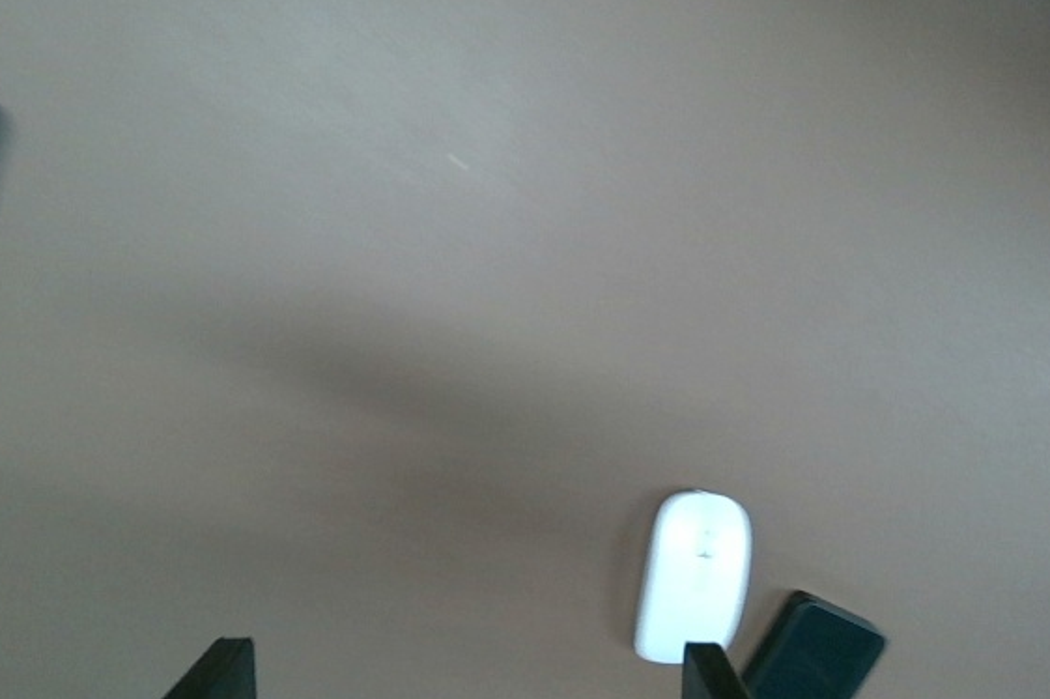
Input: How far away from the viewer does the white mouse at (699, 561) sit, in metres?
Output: 0.431 metres
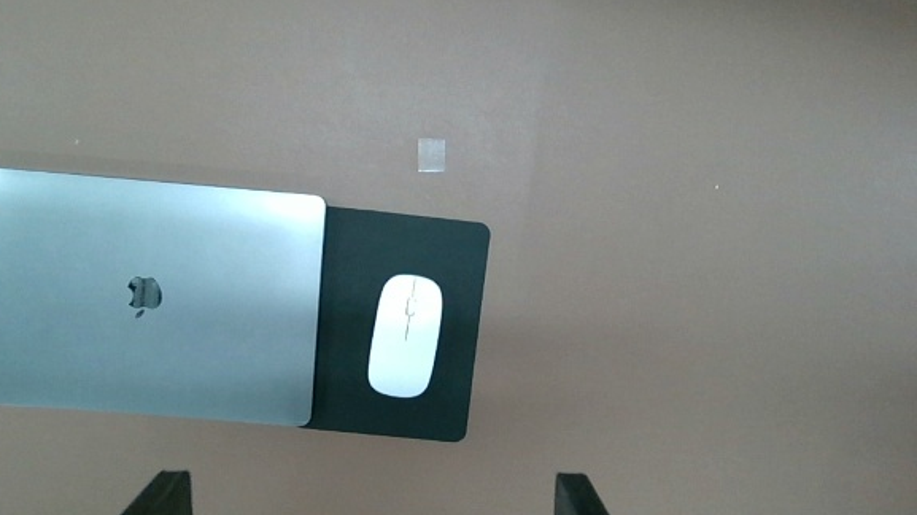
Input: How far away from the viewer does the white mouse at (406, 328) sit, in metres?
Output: 0.563 metres
